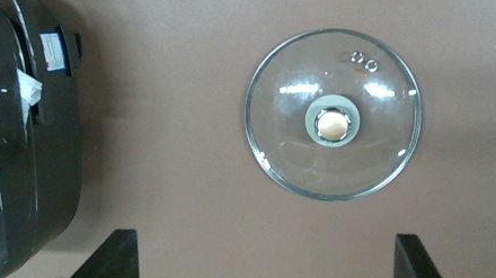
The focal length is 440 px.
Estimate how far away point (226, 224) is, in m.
0.641
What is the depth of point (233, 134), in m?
0.619
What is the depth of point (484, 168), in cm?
60.3
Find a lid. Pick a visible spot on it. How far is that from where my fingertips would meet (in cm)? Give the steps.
Where the fingertips would meet: pixel (266, 257), depth ≈ 16.4 cm
Lid: pixel (291, 83), depth ≈ 60.2 cm
Forward = object depth - fingertip depth = 60.2 - 16.4 = 43.8 cm
Right of the fingertips ≈ 0.6 cm
Down from the fingertips ≈ -7.4 cm
Distance = √(forward² + right² + down²) = √(43.8² + 0.6² + (-7.4)²) = 44.4 cm
